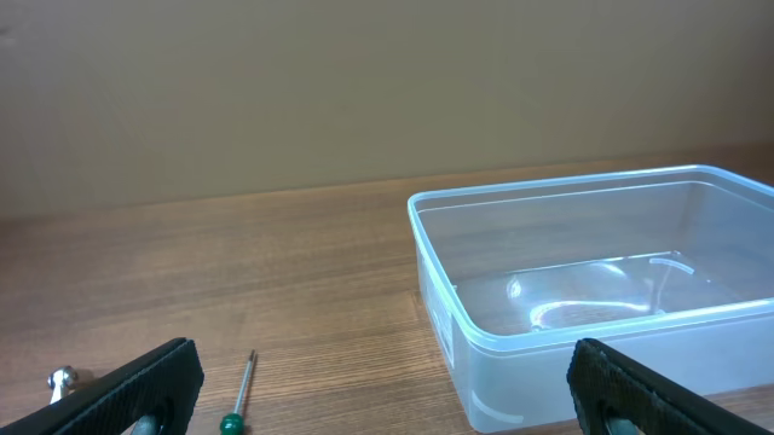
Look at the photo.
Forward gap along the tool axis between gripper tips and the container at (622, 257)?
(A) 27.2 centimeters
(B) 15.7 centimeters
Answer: (A)
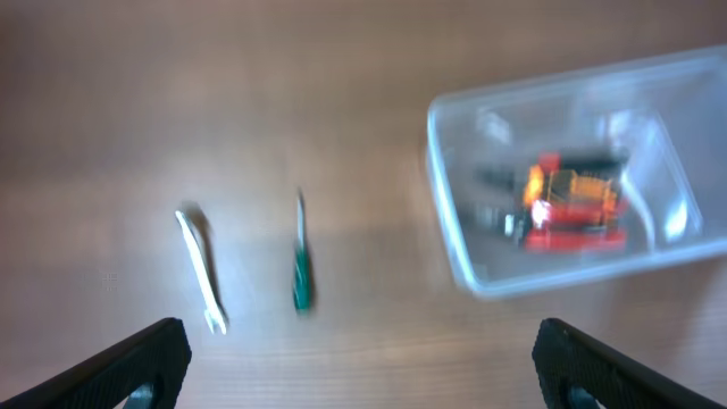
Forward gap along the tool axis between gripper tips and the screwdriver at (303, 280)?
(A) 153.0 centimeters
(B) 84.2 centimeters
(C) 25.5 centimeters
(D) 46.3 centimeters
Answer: (C)
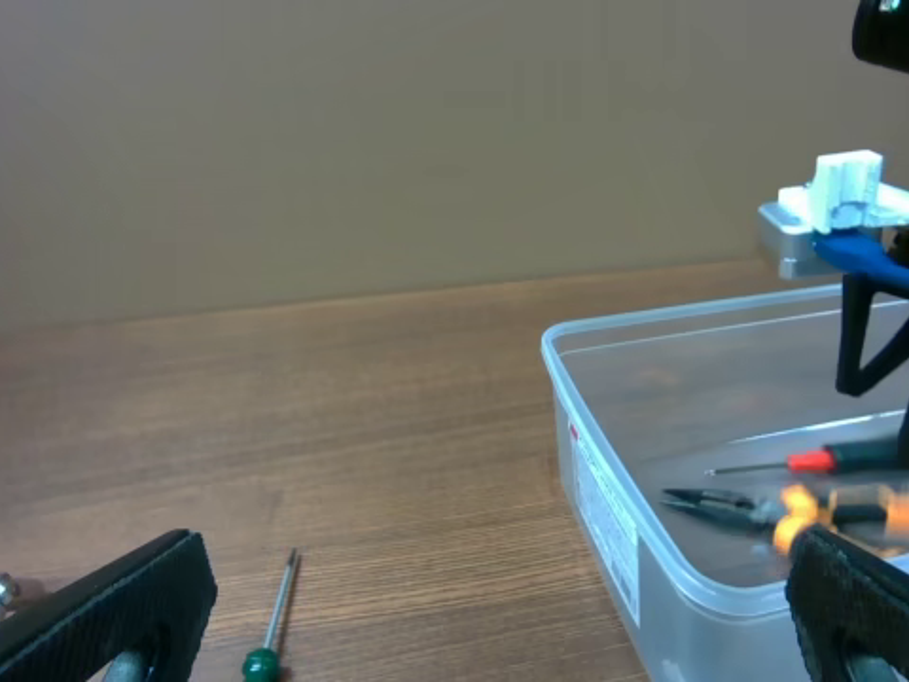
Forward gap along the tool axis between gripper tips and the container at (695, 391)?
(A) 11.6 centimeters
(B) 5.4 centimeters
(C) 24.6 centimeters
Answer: (C)
